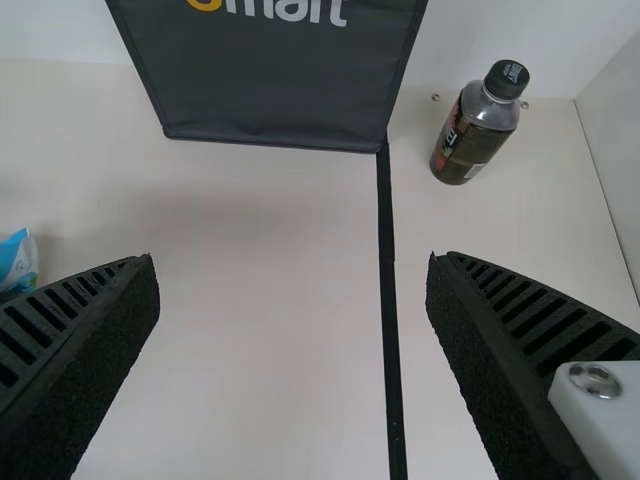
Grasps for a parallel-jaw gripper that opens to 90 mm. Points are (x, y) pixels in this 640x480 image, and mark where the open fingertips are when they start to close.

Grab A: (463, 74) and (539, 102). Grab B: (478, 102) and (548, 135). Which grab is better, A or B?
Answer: A

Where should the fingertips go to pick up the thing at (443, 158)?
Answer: [[473, 78], [524, 109]]

